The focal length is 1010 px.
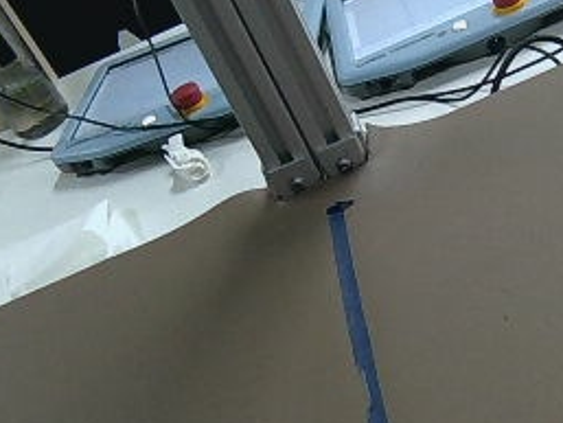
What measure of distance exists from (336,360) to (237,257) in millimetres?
140

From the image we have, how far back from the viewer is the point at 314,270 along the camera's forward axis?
1.944 ft

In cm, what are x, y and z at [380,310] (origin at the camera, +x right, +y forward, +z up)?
(5.2, 53.8, -5.3)

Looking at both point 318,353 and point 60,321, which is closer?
point 318,353

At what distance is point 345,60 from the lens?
98.0 centimetres

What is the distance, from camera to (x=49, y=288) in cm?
71.5

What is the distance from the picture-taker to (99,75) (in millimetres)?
1221

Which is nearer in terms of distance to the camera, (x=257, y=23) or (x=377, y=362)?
(x=377, y=362)

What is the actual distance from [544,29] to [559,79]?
291 millimetres

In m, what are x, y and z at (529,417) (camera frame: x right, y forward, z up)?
(0.108, 0.431, -0.090)

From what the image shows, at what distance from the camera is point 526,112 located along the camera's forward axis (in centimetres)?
62.7

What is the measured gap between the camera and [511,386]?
1.475 feet

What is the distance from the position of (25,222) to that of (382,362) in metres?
0.65

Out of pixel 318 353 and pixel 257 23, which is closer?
pixel 318 353

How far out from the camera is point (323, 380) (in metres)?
0.51

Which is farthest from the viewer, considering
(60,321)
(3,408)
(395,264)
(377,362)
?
(60,321)

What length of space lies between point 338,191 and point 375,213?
0.142 feet

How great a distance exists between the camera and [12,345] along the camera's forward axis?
67.9 centimetres

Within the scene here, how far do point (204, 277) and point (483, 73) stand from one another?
38.6cm

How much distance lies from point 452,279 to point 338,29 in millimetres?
556

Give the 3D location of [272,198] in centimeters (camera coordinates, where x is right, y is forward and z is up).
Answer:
(-0.5, 67.7, 0.9)

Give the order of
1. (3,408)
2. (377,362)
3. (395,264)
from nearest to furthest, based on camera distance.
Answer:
(377,362) < (395,264) < (3,408)

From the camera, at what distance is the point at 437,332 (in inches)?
19.78
